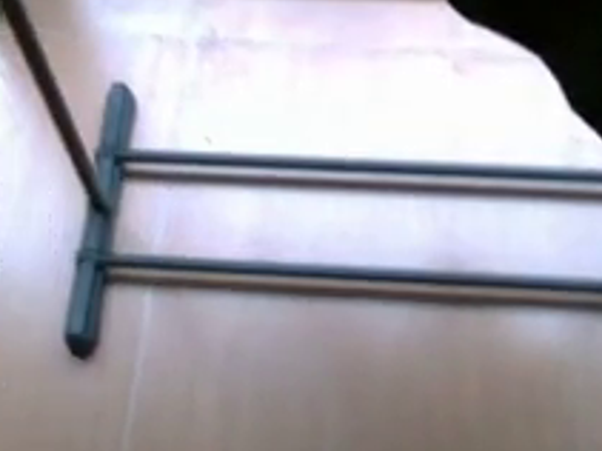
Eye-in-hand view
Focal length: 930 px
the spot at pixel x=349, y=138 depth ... 4.5 feet.
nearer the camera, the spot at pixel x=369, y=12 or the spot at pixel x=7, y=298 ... The spot at pixel x=7, y=298.
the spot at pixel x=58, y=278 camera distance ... 4.2 feet.
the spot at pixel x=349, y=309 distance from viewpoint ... 4.1 feet.
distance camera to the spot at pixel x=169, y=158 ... 4.4 feet.
